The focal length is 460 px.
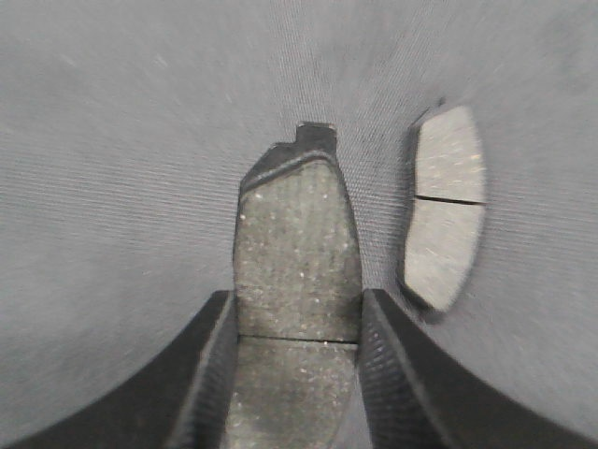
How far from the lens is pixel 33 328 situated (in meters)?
0.255

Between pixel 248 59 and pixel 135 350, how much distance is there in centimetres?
17.2

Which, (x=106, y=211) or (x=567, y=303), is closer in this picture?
(x=567, y=303)

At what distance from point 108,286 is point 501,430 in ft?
0.759

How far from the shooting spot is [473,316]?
0.780ft

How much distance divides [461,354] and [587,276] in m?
0.075

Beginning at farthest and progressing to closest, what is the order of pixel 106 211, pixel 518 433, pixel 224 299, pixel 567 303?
pixel 106 211
pixel 567 303
pixel 224 299
pixel 518 433

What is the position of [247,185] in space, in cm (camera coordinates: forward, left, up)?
(12.0, 1.3, 0.6)

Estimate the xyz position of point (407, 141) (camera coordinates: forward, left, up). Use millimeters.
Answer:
(251, -59, 37)

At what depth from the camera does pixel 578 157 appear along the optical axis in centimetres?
24.3

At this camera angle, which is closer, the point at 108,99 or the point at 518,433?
the point at 518,433

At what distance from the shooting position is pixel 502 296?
23.8 centimetres

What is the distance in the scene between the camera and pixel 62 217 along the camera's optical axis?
0.856 ft

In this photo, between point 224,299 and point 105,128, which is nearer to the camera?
point 224,299

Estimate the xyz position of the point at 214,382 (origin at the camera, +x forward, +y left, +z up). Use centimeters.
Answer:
(8.5, 1.5, -3.2)

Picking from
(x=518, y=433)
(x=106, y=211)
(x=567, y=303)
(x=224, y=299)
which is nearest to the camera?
(x=518, y=433)

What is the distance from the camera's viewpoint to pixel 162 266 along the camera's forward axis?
25.3 cm

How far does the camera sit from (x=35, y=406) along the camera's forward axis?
25.1 centimetres

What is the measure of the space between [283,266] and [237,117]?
0.518ft

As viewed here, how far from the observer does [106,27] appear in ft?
0.895

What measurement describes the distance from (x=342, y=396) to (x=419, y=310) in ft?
0.397

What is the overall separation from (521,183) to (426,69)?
7.9 centimetres

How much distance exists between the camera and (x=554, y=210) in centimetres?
24.1
